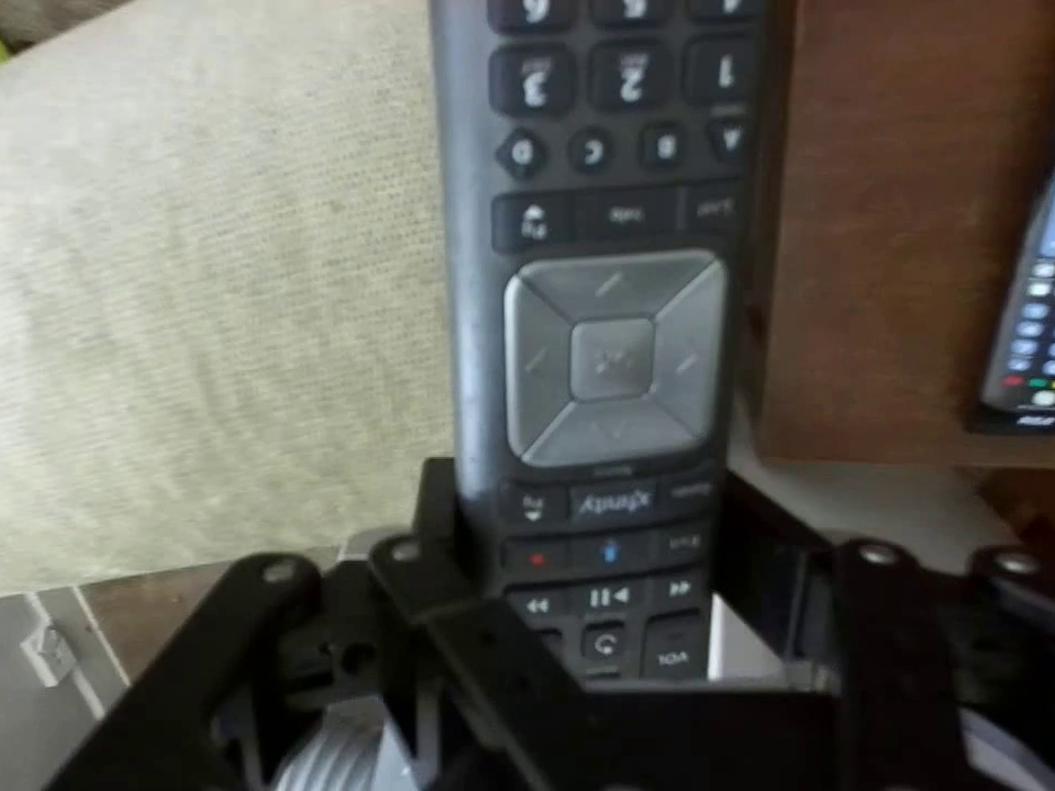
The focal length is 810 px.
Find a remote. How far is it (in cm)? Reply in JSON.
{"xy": [614, 363], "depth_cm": 13.7}
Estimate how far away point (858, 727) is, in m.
0.080
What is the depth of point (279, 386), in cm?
32.9
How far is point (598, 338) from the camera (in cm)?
13.5
